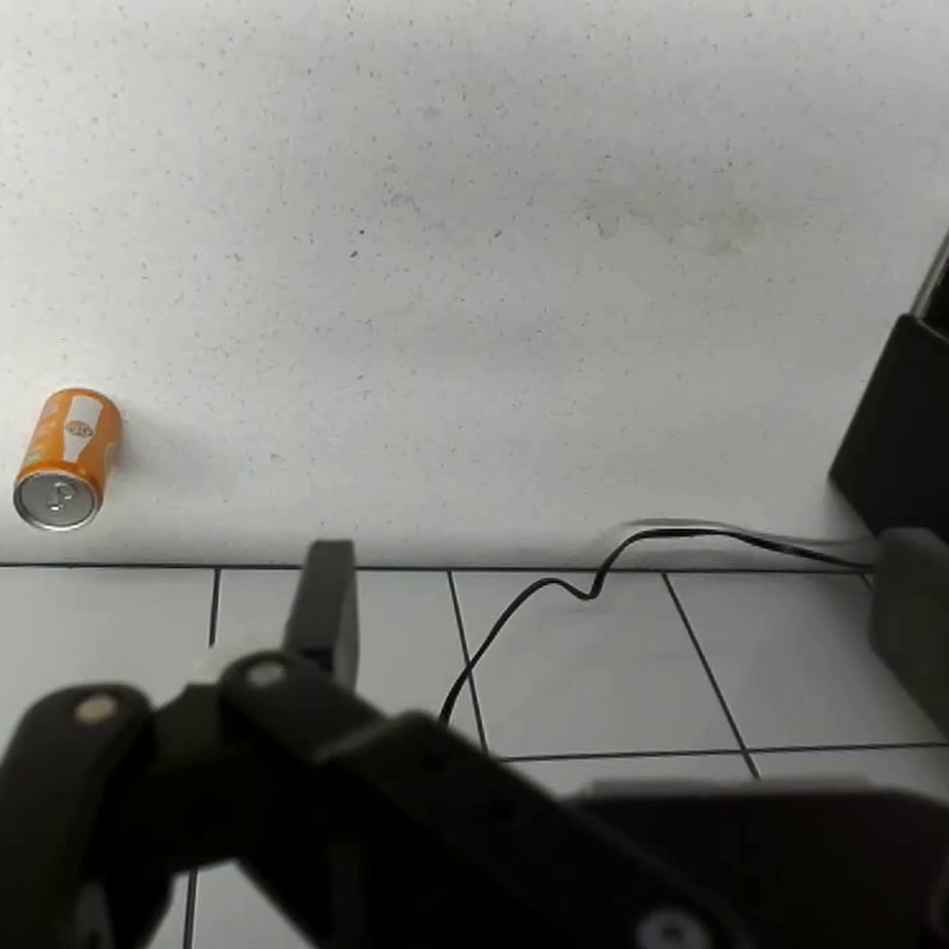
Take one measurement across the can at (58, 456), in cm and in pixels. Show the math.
Physical size ≈ 5.5 cm
Endpoints: (28, 446), (108, 473)
Size in the image = √((108 - 28)² + (473 - 446)²) = 84 px
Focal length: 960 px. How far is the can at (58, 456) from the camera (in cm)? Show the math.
Distance = focal length × physical size / size in the image = 960 × 5.5 / 84 = 62.9 cm
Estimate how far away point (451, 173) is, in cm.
64.8
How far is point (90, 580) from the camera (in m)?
0.80
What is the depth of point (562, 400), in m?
0.77
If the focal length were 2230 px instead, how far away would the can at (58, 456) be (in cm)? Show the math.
Distance = focal length × physical size / size in the image = 2230 × 5.5 / 84 = 146.0 cm
